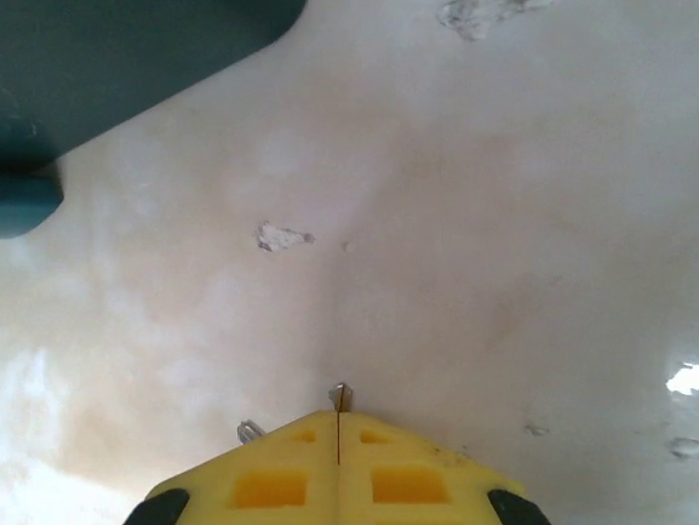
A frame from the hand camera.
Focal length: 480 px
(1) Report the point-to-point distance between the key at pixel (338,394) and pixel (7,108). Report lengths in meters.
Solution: 0.078 m.
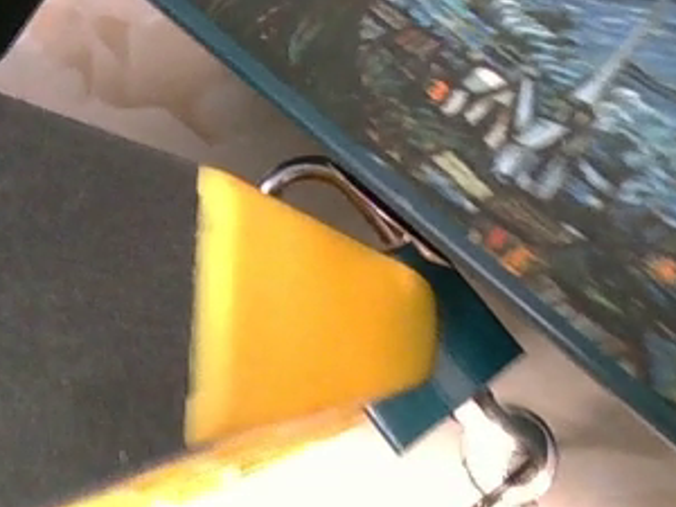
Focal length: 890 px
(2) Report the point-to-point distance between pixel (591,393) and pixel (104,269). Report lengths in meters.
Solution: 0.101 m.
